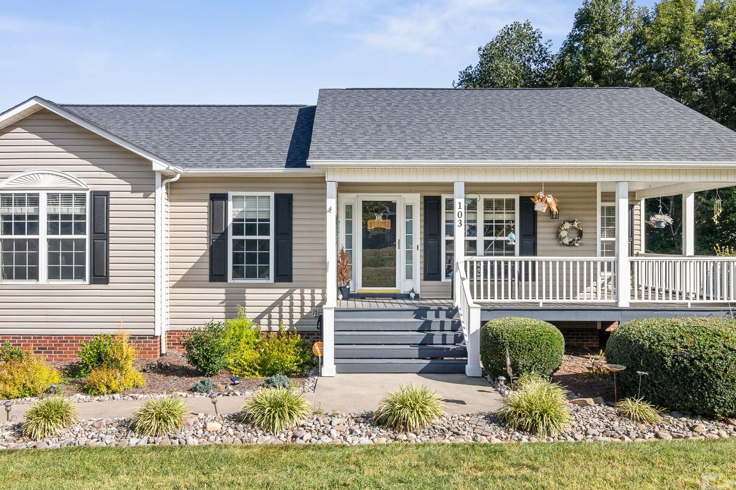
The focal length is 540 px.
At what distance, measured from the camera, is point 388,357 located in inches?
367

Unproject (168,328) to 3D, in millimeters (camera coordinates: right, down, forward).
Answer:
(-3950, 1643, 10681)

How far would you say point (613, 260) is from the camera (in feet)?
32.8

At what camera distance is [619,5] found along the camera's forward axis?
23.3 m

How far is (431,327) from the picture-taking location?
32.0 feet

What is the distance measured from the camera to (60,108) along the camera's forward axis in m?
9.45

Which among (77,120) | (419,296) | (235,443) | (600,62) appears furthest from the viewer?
(600,62)

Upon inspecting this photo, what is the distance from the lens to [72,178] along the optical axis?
31.9ft

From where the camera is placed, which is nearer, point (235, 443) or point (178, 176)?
point (235, 443)

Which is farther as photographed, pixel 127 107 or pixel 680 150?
pixel 127 107

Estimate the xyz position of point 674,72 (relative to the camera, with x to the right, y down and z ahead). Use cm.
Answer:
(1195, -677, 2131)

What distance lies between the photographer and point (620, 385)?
765cm

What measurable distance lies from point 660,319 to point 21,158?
1086 centimetres

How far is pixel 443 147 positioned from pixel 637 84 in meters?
16.2

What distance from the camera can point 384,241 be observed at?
467 inches

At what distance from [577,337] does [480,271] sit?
101 inches

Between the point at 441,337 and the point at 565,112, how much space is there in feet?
20.6

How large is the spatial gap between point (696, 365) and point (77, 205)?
1003 cm

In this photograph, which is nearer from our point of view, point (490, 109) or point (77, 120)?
point (77, 120)

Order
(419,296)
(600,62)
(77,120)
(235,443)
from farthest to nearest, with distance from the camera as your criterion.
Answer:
(600,62), (419,296), (77,120), (235,443)

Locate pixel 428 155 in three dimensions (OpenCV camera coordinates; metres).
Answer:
(1.11, -1.67, 9.99)

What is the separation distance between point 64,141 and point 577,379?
9.77 metres

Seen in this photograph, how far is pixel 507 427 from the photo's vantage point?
6440mm
